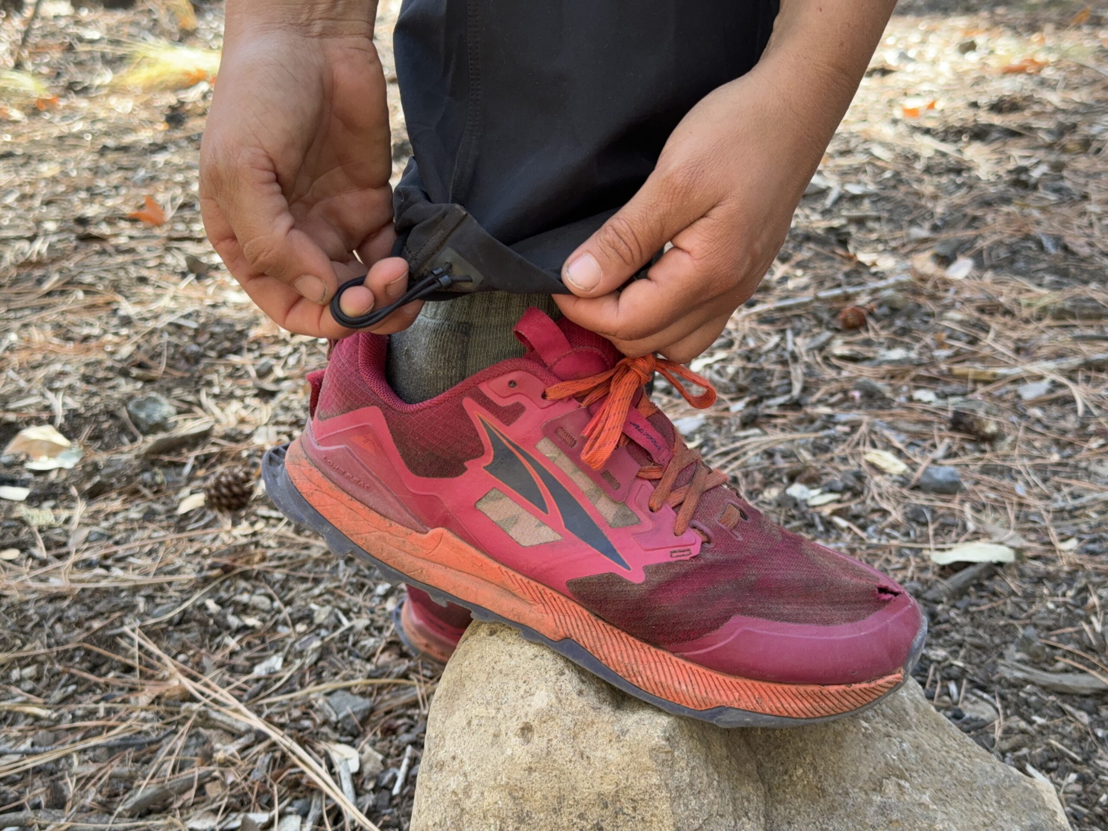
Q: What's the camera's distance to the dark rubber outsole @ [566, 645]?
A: 48 centimetres.
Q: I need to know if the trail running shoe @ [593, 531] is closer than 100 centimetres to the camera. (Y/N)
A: Y.
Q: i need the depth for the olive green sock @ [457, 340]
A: 51 centimetres.
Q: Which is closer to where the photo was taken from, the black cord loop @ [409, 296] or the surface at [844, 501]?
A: The black cord loop @ [409, 296].
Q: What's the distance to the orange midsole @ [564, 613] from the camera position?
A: 48 centimetres.
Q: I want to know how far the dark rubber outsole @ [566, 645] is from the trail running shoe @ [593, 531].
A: 5 centimetres.
